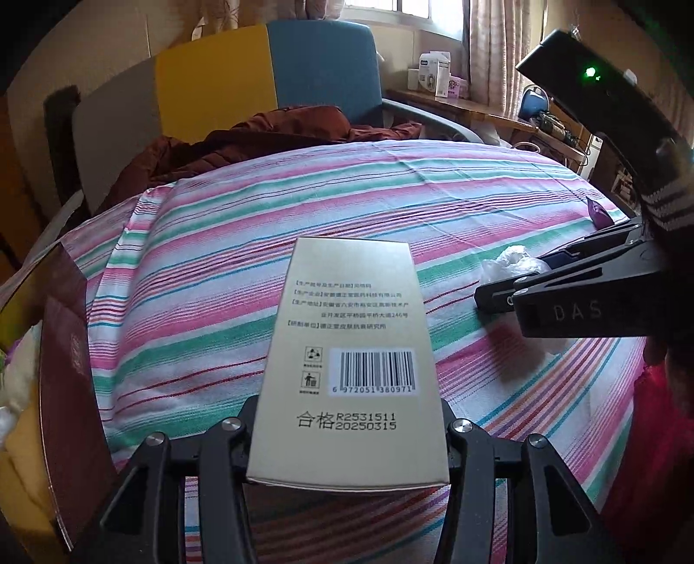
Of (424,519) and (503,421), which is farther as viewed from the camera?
(503,421)

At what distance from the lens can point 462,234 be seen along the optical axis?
20.9 cm

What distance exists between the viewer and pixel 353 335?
0.265ft

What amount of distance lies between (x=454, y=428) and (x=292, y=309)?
0.215 feet

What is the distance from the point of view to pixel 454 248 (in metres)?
0.20

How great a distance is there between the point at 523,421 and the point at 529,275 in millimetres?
79

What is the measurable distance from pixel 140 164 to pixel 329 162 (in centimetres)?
39.0

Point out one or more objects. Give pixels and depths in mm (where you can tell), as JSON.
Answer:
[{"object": "dark red box", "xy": [65, 391]}, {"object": "beige carton", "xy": [349, 360], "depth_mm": 75}]

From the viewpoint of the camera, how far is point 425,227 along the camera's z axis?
0.21 meters

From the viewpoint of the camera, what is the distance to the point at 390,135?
18.16 inches

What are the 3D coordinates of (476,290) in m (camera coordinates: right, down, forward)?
(0.083, -0.008, 0.153)

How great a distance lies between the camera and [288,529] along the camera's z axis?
77 millimetres

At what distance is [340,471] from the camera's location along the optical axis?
5.5 cm

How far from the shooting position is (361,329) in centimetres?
8.2

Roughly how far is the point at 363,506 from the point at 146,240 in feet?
0.99

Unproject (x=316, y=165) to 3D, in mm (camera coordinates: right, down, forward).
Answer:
(-35, -171, 296)

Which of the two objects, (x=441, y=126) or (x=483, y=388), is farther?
(x=441, y=126)

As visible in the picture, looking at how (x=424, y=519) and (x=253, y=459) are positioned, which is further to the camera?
(x=424, y=519)
